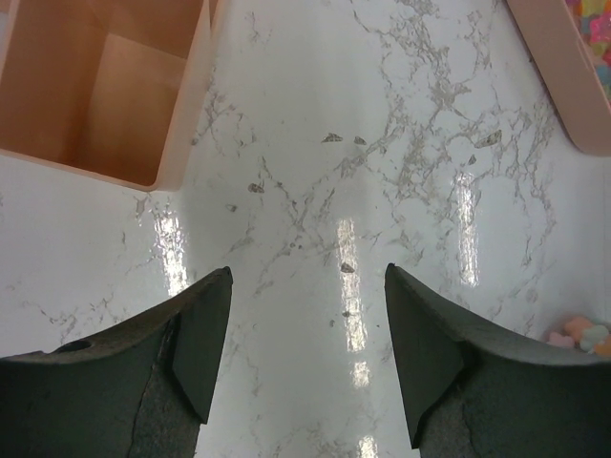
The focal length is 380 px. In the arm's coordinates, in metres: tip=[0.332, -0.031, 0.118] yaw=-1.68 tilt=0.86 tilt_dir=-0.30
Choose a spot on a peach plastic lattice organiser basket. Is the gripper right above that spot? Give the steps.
Peach plastic lattice organiser basket: pixel (105, 95)
Going straight down, the gripper lands at: (274, 251)
Error right in the image: about -0.100 m
Error up in the image: about 0.097 m
Image right, in the arm's axes = (cos(yaw), sin(yaw)) = (cos(-1.68), sin(-1.68)) = (-0.109, -0.994)
Image up, in the arm's axes = (-sin(yaw), cos(yaw)) = (0.994, -0.109)
Move = error right * image right + error up * image up = -0.100 * (-0.109, -0.994) + 0.097 * (0.994, -0.109) = (0.107, 0.089) m
New position = tip + move = (0.332, -0.031) + (0.107, 0.089) = (0.439, 0.058) m
Distance to move = sqrt(0.107^2 + 0.089^2) = 0.139 m
Lined up (within 0.02 m)? 0.139 >= 0.02, so no
